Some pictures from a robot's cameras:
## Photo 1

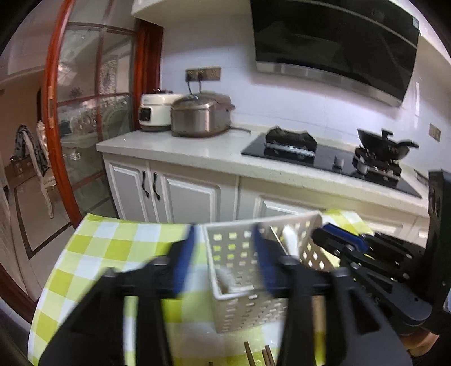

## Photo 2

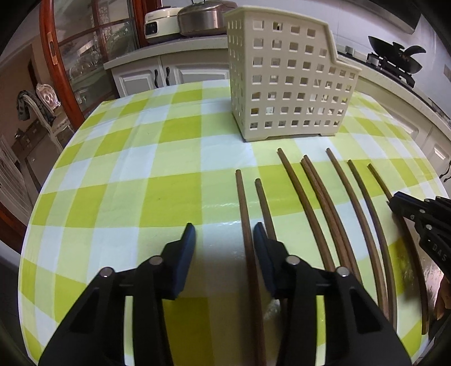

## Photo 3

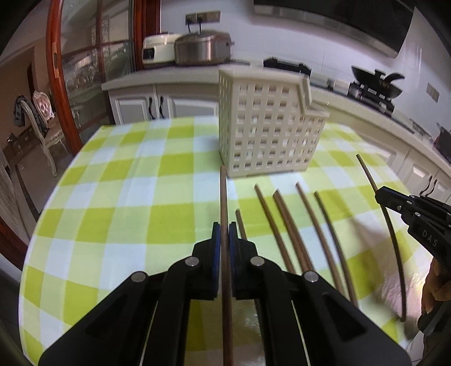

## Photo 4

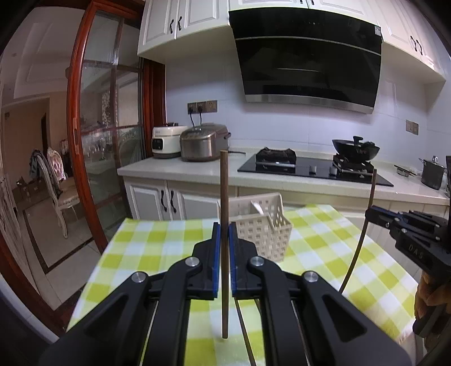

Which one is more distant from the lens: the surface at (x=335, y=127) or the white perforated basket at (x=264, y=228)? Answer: the surface at (x=335, y=127)
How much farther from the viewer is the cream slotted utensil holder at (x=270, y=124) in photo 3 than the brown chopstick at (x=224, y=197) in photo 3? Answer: approx. 0.049 meters
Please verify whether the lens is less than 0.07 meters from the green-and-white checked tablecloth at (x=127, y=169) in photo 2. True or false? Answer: false
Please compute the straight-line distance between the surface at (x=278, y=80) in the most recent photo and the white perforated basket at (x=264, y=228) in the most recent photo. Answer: approx. 0.947 meters
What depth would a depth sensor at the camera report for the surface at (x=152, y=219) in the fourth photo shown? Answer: approx. 1.030 meters
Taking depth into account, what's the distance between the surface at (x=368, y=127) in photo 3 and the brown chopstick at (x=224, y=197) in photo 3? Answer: approx. 0.627 meters
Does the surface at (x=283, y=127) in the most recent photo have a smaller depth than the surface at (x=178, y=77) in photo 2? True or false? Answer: false
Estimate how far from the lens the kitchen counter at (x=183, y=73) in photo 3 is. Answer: approx. 0.543 meters
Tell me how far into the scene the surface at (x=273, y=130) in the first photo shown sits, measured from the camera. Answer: approx. 0.717 meters
